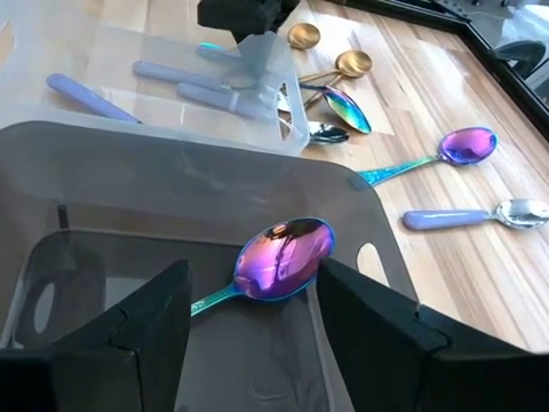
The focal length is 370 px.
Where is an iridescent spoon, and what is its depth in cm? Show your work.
Position in the image: (279, 258)
Edge pixels: (198, 313), (332, 229)
Span in the image = √((332 - 198)² + (313 - 229)²) = 158 px
Real span ≈ 9.2 cm
Distance = focal length · real span / span in the image = 370 · 9.2 / 158 = 21.5 cm
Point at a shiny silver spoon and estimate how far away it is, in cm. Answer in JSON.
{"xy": [520, 213], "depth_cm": 34.6}
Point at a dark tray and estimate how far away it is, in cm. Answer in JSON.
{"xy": [106, 204], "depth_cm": 21.8}
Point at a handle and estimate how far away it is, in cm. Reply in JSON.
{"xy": [419, 219], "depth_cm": 31.4}
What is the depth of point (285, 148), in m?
0.207
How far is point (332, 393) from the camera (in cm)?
21.1
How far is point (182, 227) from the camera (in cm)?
24.5
